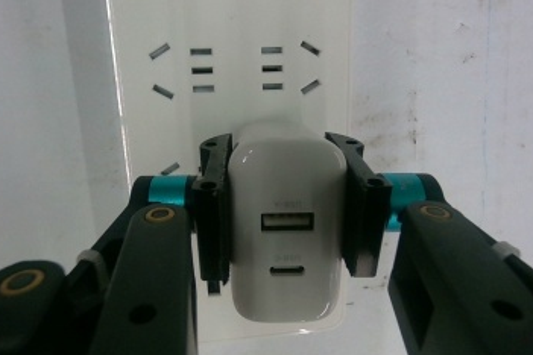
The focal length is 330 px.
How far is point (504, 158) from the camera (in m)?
0.170
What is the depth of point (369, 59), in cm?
15.2
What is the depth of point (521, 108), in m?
0.166
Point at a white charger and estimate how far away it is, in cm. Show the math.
Pixel: (286, 169)
Edges: (233, 221), (340, 221)
Apparent size = 340 − 233 = 107 px
Actual size ≈ 2.5 cm
Distance = focal length × actual size ÷ apparent size = 330 × 2.5 ÷ 107 = 7.7 cm
